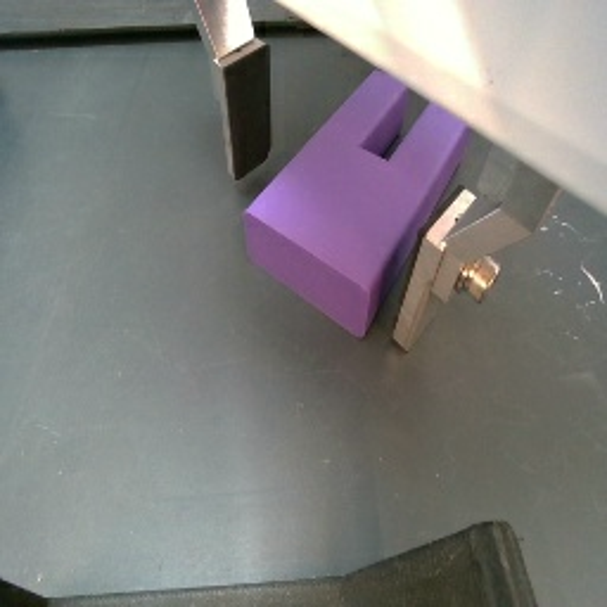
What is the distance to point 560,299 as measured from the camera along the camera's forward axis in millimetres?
138

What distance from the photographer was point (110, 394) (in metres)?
0.122

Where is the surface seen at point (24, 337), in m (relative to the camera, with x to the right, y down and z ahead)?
(-0.099, 0.009, 0.134)

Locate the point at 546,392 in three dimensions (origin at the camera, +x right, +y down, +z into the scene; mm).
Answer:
(81, 21, 120)

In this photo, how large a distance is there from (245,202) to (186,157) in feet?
0.139

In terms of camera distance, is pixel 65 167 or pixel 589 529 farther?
pixel 65 167

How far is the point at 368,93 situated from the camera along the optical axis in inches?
6.80

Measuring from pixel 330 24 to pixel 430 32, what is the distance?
0.025 metres

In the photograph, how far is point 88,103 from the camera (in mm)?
214

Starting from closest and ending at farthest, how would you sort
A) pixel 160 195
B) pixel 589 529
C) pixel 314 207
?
pixel 589 529 < pixel 314 207 < pixel 160 195

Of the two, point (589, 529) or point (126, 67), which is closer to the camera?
point (589, 529)

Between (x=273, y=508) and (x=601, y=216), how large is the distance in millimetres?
166

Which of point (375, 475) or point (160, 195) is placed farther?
point (160, 195)

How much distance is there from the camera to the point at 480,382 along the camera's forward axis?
122mm

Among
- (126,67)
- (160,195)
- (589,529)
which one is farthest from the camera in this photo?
(126,67)

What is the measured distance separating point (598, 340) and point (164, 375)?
15.1cm

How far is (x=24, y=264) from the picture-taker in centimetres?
15.2

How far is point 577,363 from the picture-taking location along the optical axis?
4.90 inches

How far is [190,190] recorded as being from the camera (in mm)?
173

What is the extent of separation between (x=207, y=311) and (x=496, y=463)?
10.3 cm

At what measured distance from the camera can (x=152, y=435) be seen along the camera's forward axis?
115 millimetres

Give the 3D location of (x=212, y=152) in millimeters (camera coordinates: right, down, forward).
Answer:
(-43, -58, 188)

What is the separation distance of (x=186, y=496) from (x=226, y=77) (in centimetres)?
11.1
